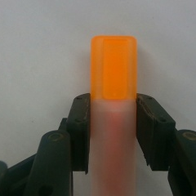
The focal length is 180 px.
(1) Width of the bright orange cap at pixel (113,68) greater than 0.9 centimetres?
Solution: Yes
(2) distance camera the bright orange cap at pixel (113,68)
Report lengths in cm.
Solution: 8.5 centimetres
